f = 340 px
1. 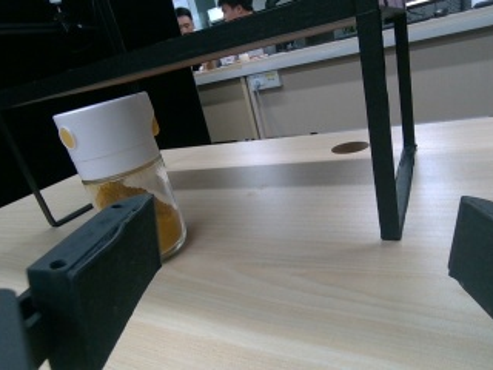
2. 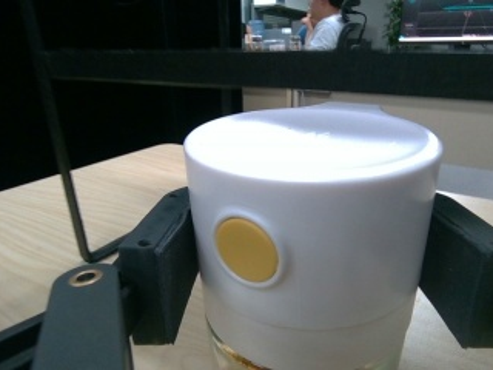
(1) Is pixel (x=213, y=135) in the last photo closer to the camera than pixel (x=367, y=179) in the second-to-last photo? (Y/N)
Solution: Y
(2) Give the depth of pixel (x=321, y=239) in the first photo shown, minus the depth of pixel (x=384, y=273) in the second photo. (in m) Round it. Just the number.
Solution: 0.22
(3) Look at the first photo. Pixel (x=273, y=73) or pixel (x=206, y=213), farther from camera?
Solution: pixel (x=273, y=73)
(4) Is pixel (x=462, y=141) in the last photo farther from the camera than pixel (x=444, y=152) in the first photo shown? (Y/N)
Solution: Y
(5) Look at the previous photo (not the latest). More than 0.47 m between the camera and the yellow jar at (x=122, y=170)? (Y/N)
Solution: N
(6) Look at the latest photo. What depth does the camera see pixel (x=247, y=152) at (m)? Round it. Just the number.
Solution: 0.07
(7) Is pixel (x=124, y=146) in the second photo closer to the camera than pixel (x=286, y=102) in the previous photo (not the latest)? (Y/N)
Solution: Y
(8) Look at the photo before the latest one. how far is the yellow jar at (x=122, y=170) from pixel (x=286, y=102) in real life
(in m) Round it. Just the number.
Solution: 1.35
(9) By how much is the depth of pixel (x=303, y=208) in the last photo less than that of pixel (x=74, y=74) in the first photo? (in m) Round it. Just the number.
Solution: 0.25
